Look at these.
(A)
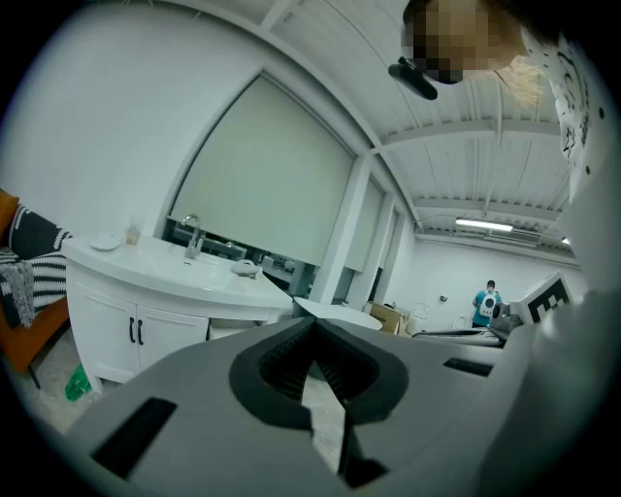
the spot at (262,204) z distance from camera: 1.21 m
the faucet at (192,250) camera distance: 0.71 m
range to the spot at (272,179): 1.22 m
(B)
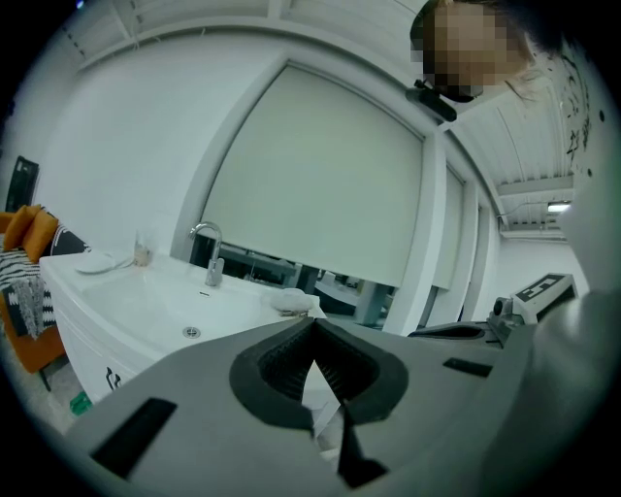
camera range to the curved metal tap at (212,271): 0.51 m
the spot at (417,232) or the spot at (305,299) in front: the spot at (305,299)
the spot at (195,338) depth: 0.35 m
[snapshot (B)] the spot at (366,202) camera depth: 1.00 m
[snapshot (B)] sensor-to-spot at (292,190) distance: 0.85 m
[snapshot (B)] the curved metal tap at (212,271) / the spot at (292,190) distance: 0.62 m
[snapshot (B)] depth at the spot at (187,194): 0.56 m
